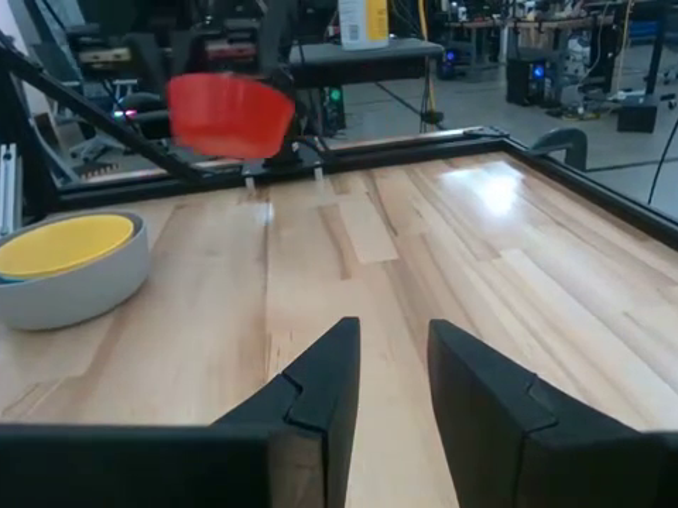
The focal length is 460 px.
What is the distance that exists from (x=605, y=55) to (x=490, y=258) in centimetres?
425.4

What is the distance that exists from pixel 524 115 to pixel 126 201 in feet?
12.75

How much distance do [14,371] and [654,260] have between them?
1.860 feet

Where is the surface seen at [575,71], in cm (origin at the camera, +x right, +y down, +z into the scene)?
(206.1, -159.1, 386.3)

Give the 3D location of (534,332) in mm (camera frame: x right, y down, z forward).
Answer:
(156, 63, 356)

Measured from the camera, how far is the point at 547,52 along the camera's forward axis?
3.75 m

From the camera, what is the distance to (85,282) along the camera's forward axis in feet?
1.30

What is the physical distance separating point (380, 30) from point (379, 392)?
99.3 cm

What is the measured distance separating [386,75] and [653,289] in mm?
883

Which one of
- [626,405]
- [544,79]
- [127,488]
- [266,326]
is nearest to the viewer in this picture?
[127,488]

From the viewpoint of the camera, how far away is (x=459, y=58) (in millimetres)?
4459

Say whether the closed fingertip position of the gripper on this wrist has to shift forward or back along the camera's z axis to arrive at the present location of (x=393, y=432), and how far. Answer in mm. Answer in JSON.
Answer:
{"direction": "forward", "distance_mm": 182}

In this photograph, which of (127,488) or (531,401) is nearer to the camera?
(127,488)

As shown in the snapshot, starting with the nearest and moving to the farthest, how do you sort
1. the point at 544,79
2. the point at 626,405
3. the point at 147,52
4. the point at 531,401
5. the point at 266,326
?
1. the point at 531,401
2. the point at 626,405
3. the point at 266,326
4. the point at 147,52
5. the point at 544,79

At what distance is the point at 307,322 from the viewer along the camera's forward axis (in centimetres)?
39.0

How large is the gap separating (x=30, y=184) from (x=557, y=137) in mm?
772

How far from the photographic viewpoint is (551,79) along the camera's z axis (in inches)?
150.16

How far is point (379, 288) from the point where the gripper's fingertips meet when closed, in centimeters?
31.7

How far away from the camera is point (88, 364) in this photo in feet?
1.22

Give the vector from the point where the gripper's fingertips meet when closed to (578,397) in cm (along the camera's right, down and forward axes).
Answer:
(14.4, 7.7, 18.7)

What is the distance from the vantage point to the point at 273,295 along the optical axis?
16.94 inches

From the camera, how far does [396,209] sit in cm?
57.6

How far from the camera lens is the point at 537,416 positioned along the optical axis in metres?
0.06

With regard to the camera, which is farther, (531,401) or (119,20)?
(119,20)

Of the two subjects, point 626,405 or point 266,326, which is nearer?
point 626,405

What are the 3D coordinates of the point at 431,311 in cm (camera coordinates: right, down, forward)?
(7.9, 4.9, 38.6)

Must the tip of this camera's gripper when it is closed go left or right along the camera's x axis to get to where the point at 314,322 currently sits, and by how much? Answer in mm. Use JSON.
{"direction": "left", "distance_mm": 36}
